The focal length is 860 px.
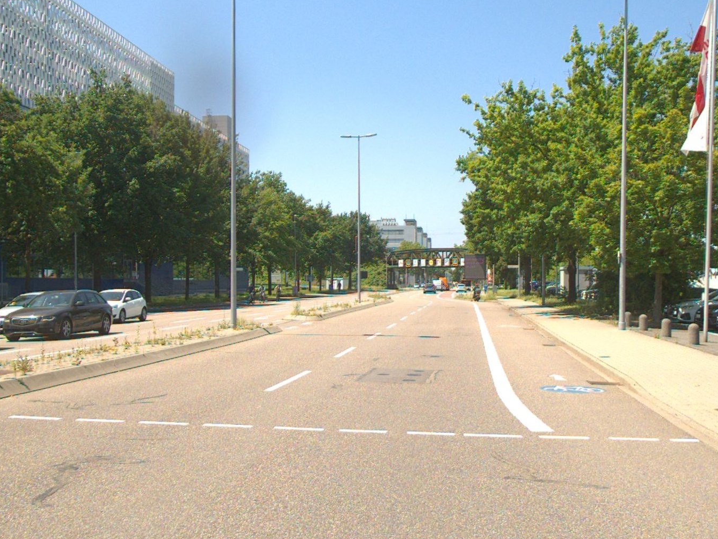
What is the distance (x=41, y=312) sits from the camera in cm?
2508

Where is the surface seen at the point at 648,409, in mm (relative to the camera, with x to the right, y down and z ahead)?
(3635, 1678, 10794)

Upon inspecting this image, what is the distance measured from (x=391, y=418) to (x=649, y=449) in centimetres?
296

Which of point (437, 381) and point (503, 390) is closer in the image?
point (503, 390)

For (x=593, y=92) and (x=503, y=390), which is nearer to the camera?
(x=503, y=390)

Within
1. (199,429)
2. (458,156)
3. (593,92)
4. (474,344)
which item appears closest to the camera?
(199,429)

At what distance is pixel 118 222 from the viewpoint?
5878 cm

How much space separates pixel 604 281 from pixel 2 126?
30.9 m

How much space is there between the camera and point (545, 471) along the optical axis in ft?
23.5

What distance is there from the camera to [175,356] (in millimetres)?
17100

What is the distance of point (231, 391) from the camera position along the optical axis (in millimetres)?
12000

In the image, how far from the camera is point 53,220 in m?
49.7

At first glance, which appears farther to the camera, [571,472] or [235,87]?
[235,87]

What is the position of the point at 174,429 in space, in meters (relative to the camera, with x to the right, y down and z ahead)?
(-1.91, 1.58, 8.91)

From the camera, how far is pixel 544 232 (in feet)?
142

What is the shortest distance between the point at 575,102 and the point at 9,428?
33.6m

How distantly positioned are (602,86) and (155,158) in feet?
106

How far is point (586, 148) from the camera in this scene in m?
36.0

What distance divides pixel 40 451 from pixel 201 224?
65.6 meters

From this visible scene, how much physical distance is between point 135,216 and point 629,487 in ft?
186

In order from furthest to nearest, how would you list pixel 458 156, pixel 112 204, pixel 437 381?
pixel 112 204, pixel 458 156, pixel 437 381

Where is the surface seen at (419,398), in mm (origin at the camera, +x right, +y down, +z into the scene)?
(821, 1662, 11615)

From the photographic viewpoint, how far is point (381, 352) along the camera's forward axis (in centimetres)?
1986
